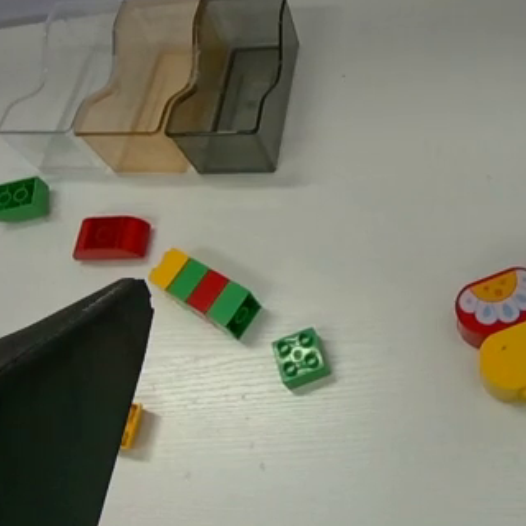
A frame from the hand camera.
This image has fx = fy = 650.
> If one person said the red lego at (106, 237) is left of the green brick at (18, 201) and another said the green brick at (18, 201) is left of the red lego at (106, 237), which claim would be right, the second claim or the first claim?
The second claim.
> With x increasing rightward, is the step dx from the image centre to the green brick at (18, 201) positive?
No.
